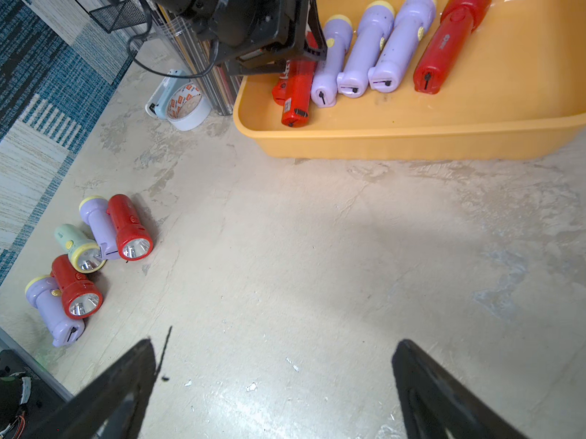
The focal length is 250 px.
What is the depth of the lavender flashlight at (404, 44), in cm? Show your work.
Real size ≈ 3.6 cm
Edges: (389, 37), (415, 50)
Apparent size = √((415 − 389)² + (50 − 37)²) = 29 px
Depth = focal length × real size / apparent size = 250 × 3.6 / 29 = 31.0 cm
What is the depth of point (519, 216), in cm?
23.0
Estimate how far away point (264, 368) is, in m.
0.263
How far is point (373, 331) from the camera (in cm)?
23.9
